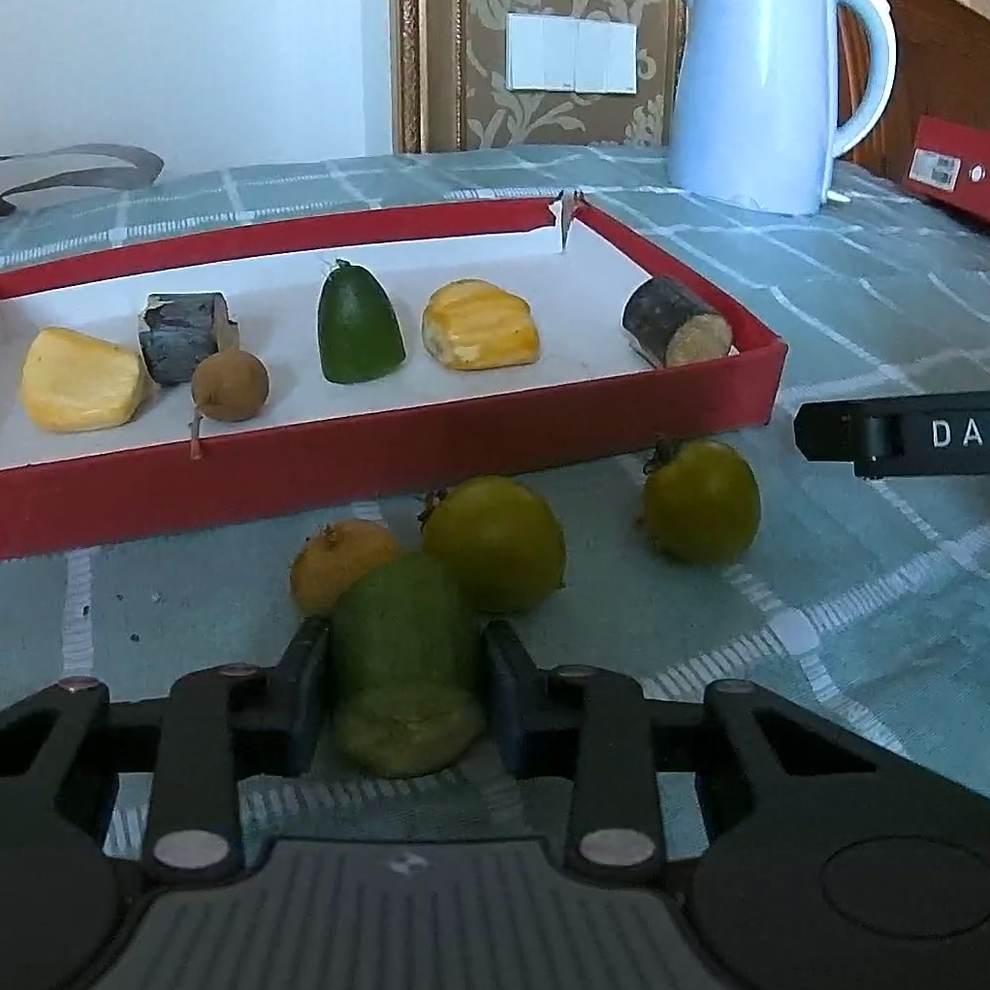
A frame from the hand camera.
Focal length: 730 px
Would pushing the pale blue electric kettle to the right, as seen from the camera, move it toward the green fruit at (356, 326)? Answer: no
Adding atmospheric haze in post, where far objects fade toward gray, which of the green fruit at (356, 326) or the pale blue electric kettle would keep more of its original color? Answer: the green fruit
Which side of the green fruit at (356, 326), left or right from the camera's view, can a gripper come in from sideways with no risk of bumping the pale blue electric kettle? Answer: left
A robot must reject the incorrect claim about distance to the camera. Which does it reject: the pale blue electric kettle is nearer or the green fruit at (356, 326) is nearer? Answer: the pale blue electric kettle is nearer
